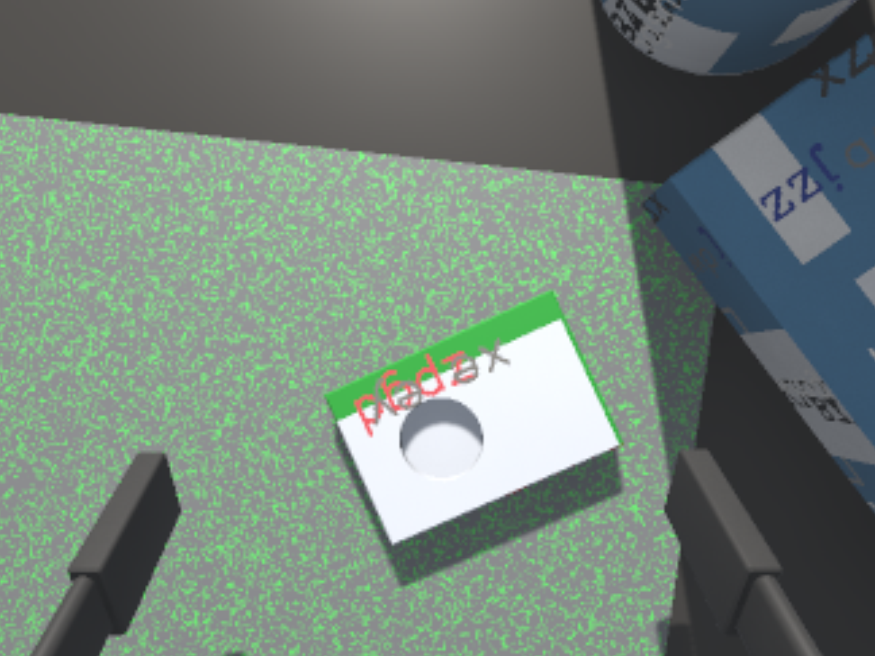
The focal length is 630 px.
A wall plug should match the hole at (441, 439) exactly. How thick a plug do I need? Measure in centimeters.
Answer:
2.1
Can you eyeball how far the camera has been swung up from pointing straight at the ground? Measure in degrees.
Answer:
5
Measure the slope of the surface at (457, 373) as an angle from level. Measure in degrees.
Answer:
0
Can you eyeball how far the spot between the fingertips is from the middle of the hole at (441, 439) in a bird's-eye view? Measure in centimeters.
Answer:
0.8
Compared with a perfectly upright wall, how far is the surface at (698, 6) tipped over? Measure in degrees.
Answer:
0
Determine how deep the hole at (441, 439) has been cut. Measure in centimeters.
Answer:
0.5
